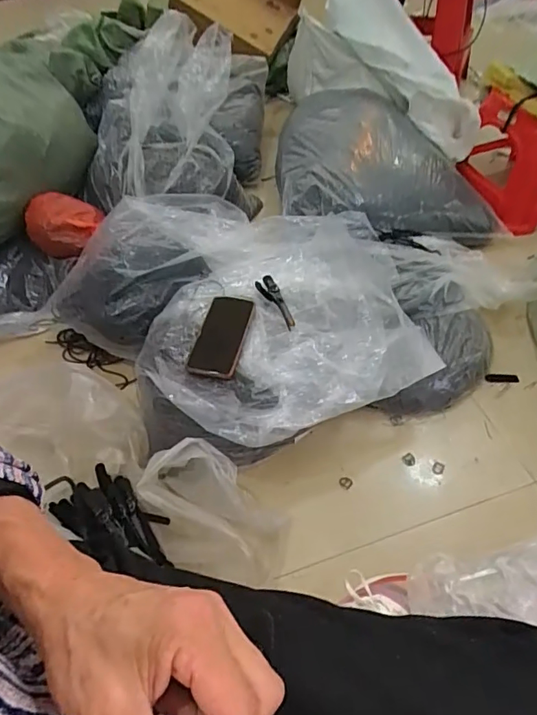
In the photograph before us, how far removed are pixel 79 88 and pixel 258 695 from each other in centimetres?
136.3

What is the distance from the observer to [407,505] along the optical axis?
792 millimetres

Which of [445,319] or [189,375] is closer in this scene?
[189,375]

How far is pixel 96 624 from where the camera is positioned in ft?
0.678

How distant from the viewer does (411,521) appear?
77.4cm

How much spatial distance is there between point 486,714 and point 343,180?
1051 millimetres

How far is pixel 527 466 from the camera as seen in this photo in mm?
834

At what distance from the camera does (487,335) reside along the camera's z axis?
3.178 ft

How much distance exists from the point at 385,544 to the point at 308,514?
127 millimetres

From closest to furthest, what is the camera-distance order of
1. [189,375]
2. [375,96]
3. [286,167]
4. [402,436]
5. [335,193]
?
1. [189,375]
2. [402,436]
3. [335,193]
4. [286,167]
5. [375,96]

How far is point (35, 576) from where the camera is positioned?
0.228 metres

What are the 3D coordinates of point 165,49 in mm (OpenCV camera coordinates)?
(-264, -793, 1245)

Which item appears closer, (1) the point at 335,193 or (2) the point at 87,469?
(2) the point at 87,469

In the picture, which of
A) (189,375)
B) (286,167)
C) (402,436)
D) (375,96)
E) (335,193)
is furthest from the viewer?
(375,96)

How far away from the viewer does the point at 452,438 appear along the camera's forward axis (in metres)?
0.874

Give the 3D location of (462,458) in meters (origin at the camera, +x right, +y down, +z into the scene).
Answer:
(0.340, 0.177, 0.847)

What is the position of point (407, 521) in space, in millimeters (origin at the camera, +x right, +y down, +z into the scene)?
(223, 262, 774)

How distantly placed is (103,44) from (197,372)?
110.6 cm

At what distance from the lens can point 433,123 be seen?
1.308m

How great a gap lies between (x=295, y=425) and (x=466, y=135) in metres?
1.049

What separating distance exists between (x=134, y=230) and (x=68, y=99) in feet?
1.576

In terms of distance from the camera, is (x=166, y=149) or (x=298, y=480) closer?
(x=298, y=480)

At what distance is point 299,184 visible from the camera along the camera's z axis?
3.794 feet
